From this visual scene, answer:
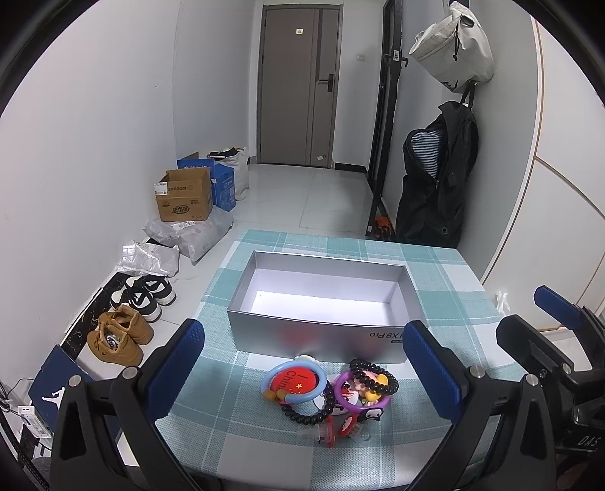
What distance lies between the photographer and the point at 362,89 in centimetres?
190.3

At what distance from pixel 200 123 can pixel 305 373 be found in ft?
5.485

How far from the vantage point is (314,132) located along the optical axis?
226.3 cm

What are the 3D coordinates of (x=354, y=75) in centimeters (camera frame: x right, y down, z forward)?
(54.7, -188.7, 182.5)

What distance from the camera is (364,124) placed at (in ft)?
6.999

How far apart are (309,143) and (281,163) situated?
0.401 m

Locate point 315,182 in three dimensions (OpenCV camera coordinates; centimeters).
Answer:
(12.0, -68.9, 204.7)

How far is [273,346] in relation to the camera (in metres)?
0.213

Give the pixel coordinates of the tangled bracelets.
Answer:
(331, 389)

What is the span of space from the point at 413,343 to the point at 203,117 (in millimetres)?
1767

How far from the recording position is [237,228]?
4.222ft

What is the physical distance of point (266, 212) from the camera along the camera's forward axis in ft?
4.853

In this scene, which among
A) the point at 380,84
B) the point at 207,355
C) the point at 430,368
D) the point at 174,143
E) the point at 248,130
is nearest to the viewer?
the point at 430,368

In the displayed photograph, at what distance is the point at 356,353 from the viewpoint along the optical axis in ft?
0.690

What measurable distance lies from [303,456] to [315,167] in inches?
104.45

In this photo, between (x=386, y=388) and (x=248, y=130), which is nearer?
(x=386, y=388)

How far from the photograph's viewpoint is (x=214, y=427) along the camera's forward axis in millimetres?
153

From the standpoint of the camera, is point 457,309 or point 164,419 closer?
point 164,419

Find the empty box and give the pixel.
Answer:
[321,272]
